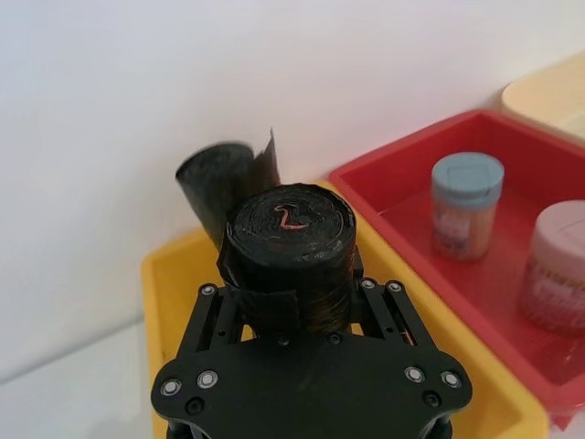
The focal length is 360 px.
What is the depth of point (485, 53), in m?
0.343
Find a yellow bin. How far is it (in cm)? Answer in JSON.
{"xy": [515, 411], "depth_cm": 15.9}
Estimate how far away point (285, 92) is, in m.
0.296
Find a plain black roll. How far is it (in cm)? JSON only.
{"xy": [285, 262], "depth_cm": 10.1}
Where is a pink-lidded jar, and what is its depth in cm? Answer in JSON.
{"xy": [553, 287], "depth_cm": 21.5}
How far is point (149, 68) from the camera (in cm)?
25.1
